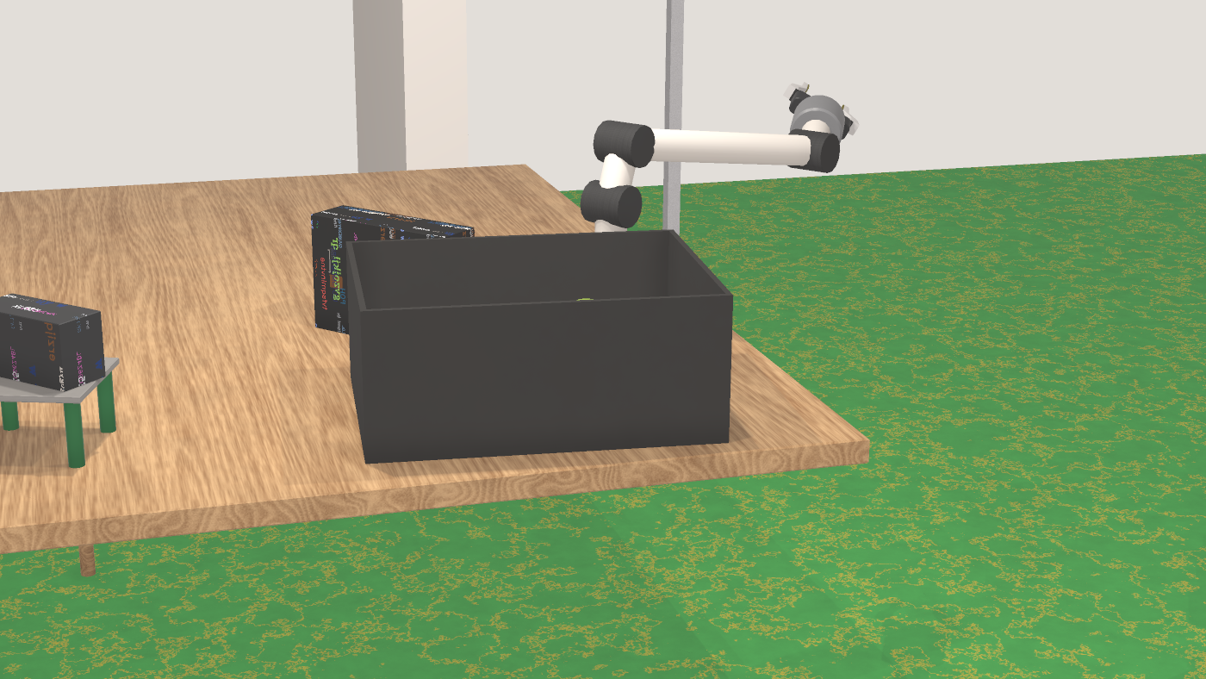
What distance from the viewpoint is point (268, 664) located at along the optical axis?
3.25m

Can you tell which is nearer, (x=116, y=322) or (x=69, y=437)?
(x=69, y=437)

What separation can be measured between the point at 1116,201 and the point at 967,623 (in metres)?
3.73

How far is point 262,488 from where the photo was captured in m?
1.91

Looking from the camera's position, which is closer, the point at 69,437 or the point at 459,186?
the point at 69,437

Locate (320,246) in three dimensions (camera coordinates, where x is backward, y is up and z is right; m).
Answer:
(-2.410, 0.122, -0.368)

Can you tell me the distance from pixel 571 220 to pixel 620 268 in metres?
0.78

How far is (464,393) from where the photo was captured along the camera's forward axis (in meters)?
1.97

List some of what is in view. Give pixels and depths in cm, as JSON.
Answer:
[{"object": "box", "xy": [50, 343], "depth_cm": 193.2}]

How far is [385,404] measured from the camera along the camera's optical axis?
195.9cm

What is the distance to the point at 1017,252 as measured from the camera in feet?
19.88

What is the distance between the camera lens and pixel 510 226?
9.842 feet

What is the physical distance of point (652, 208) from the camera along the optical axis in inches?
261.19

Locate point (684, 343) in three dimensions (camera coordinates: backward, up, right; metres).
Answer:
(-2.000, -0.004, 0.088)

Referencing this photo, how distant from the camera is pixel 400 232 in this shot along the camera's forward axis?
7.643ft

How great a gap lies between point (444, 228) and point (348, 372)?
0.730 ft

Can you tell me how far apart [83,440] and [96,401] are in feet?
0.70

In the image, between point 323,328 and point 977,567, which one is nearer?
point 323,328
